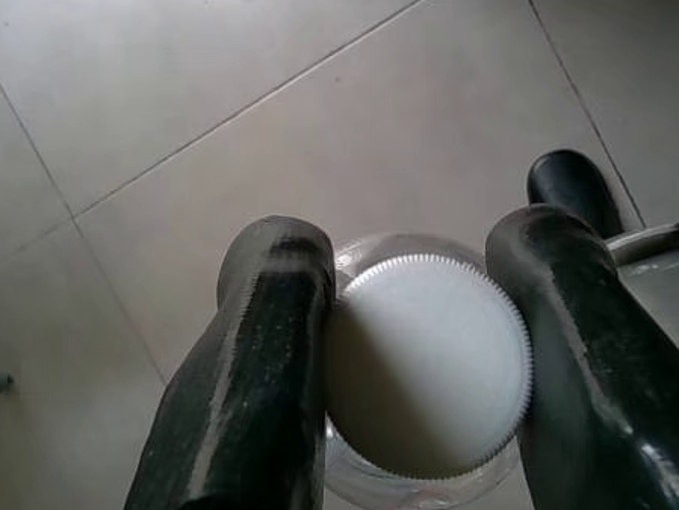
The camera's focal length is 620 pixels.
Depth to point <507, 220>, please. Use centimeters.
I'd estimate 9.2 cm.
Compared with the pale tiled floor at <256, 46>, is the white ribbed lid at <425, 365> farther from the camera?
no
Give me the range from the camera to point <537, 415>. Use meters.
Maybe 0.076 m.
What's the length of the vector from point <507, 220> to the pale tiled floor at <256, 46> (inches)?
Estimated: 24.0 in.
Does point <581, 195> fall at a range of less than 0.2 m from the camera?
no
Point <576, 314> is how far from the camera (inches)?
I'd estimate 2.7 in.
